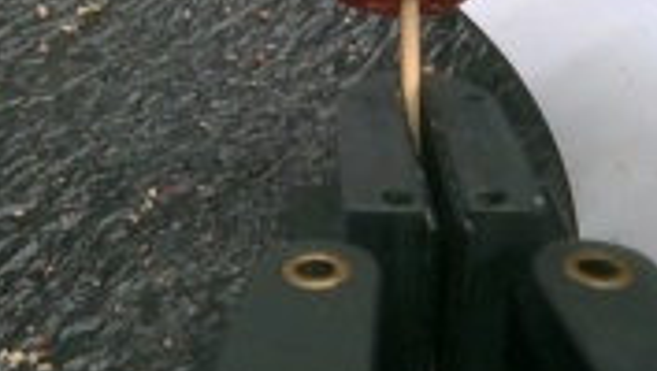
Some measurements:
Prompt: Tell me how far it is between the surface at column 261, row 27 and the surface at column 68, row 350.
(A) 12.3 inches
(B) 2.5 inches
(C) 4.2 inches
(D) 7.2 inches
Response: C

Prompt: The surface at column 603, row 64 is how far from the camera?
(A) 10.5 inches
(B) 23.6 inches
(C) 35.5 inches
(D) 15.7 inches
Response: A

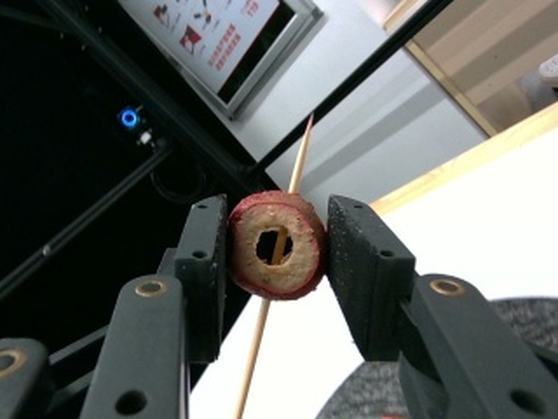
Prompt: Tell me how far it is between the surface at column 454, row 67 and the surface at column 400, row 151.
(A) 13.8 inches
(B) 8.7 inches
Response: A

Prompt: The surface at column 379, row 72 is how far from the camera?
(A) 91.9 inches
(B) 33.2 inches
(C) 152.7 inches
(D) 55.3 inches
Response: D

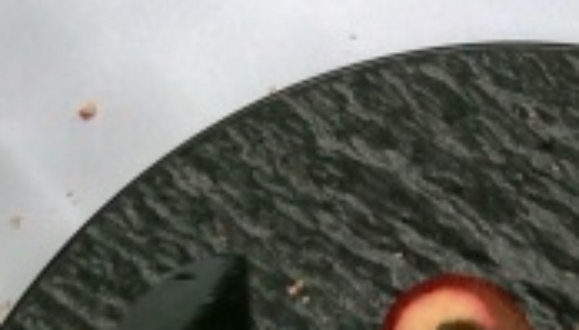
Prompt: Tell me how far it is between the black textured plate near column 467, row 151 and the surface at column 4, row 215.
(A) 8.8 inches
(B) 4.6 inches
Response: B

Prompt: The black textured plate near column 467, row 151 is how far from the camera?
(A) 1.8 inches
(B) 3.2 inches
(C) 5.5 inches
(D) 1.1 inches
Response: C

